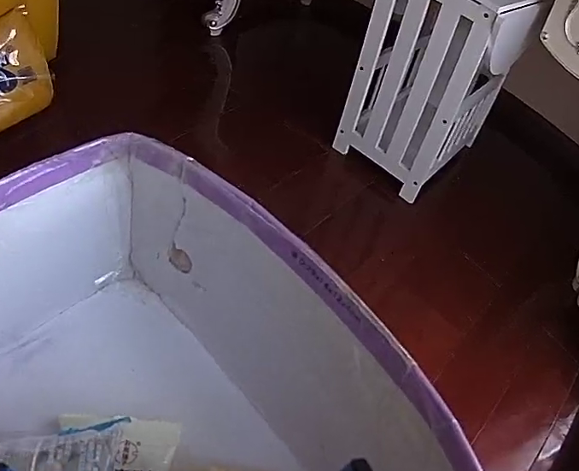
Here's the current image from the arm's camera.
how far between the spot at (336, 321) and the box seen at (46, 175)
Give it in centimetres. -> Looks like 14.4 centimetres.
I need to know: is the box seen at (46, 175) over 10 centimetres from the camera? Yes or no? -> Yes.
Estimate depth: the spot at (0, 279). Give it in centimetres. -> It's about 23.8 centimetres away.
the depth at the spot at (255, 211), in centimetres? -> Roughly 22.3 centimetres.
